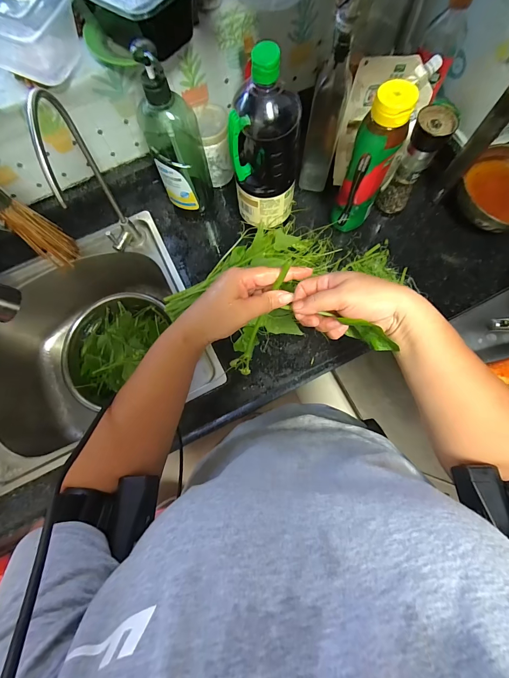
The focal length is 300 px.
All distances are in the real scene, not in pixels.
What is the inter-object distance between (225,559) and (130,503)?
0.13m

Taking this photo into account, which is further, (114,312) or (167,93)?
(114,312)

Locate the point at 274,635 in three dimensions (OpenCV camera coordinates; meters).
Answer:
(0.010, 0.144, 0.146)

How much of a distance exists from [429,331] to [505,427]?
0.335ft

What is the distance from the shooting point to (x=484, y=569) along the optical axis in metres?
0.16

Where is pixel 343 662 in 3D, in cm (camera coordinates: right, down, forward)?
(4.0, 14.5, 13.5)

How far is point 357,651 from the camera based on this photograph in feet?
0.45

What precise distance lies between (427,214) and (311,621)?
2.285 ft

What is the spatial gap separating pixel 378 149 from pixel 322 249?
0.17 meters

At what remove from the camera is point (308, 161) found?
1.987ft

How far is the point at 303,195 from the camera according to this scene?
0.65 meters

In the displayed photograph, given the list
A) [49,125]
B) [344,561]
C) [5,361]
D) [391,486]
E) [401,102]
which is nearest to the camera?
[344,561]

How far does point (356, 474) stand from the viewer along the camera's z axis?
0.822ft

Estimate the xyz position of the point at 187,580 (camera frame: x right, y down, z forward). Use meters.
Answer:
(-0.036, 0.131, 0.164)

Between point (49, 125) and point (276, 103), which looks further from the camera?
point (49, 125)

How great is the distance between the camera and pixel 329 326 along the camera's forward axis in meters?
0.34

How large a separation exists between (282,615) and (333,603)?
27 millimetres

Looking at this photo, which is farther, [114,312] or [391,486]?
[114,312]

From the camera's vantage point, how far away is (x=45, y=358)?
2.476ft

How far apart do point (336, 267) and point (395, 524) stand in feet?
1.60

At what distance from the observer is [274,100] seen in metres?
0.40

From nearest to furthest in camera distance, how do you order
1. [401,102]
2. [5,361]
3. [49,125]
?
1. [401,102]
2. [49,125]
3. [5,361]

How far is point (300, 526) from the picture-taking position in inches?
7.52
